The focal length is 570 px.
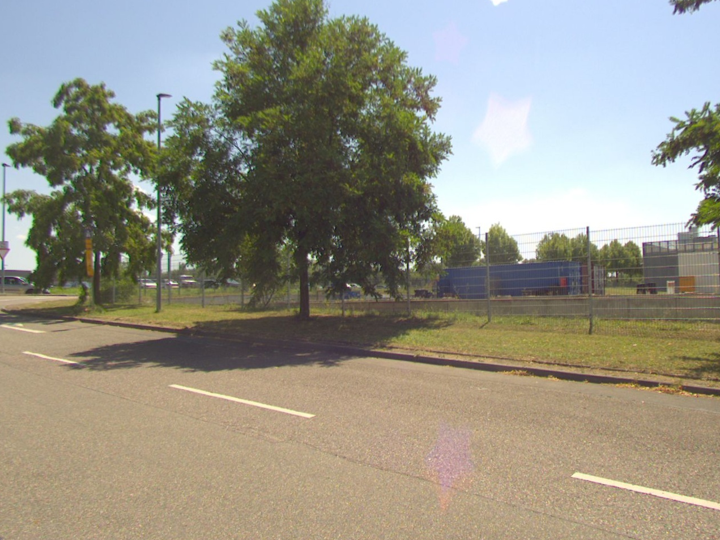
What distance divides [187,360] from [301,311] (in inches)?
290

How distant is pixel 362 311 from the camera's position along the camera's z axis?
1783cm

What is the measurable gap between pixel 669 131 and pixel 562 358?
4.13m

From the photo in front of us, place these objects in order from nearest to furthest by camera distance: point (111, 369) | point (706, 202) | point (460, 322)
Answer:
point (706, 202) < point (111, 369) < point (460, 322)

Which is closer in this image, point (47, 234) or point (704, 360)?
point (704, 360)

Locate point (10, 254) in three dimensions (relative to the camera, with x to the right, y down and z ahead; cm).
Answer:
(-2232, -98, 3856)

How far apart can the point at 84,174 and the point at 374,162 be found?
1564 cm

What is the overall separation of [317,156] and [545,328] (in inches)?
235

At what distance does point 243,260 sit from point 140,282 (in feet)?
35.4

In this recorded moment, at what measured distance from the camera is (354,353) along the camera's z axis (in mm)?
10549

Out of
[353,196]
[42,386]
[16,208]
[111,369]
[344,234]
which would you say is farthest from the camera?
[16,208]

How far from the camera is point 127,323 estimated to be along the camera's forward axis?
17.2 m

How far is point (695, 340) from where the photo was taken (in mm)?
9008

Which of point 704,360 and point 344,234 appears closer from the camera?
point 704,360

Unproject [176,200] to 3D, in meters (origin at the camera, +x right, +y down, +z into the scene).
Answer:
(-4.41, -1.65, 14.18)

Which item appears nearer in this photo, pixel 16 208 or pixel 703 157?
pixel 703 157

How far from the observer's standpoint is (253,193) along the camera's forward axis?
13527 mm

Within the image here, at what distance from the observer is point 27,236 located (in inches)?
995

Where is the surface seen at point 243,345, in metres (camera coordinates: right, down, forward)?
(-2.44, 1.56, 12.31)

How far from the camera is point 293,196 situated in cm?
1186

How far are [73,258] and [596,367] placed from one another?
20669mm

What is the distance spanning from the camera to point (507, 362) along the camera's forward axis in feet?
27.9

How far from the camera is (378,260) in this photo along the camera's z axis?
43.3 ft
